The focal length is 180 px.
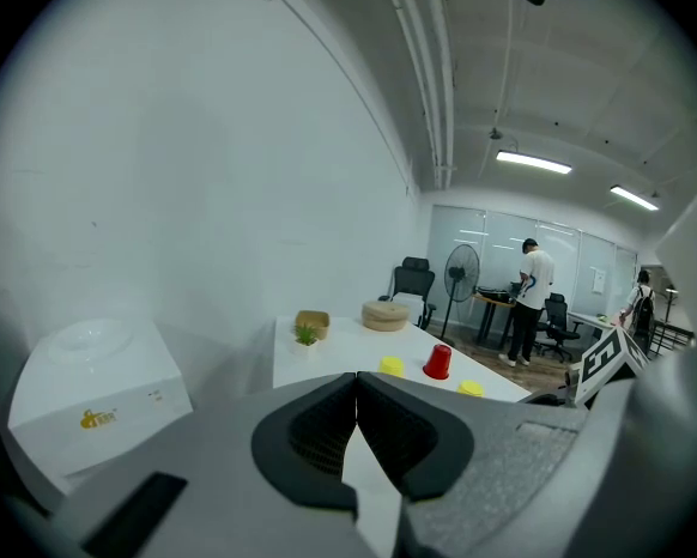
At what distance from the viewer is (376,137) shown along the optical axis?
1.30 metres

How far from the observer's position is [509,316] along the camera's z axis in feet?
7.34

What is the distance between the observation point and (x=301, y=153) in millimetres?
694

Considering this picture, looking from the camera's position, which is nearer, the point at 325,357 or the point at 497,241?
the point at 325,357

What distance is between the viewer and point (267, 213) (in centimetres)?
63.0

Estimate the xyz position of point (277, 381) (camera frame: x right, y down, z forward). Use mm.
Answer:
(-158, 224, 352)

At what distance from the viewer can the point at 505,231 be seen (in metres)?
2.80

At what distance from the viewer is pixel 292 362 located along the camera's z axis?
1.422 feet

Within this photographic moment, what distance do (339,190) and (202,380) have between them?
43.40 inches

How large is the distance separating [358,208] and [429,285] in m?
1.47

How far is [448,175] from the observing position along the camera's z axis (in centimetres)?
277.1

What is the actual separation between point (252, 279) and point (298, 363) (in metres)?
0.36

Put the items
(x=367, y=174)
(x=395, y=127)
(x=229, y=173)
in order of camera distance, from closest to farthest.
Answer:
(x=229, y=173) < (x=367, y=174) < (x=395, y=127)

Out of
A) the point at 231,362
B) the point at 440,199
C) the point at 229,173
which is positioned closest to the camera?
the point at 229,173

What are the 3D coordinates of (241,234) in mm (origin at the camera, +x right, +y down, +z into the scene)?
(-361, -151, 554)

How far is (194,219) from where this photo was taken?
411 mm

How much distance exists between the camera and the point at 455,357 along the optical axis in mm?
525

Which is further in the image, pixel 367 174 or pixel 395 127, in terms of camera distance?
pixel 395 127

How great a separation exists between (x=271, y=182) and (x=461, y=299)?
248.4 centimetres

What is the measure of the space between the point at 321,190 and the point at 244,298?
628 millimetres

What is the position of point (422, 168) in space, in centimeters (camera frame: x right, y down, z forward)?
(159.1, -244.6, 341.9)

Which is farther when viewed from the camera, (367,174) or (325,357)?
(367,174)

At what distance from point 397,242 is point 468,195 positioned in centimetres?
235.2
